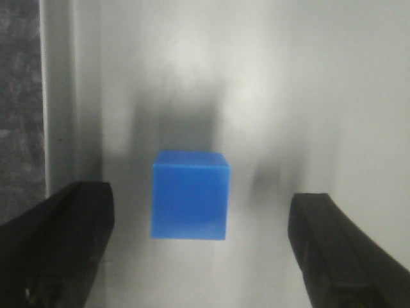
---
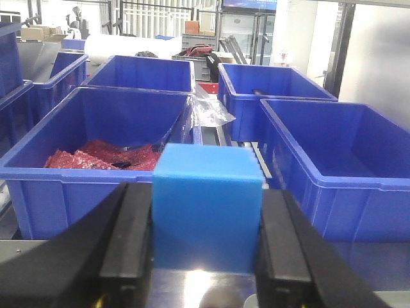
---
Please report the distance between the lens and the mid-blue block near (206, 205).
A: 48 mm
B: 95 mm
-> B
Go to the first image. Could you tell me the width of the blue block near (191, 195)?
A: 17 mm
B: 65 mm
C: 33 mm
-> C
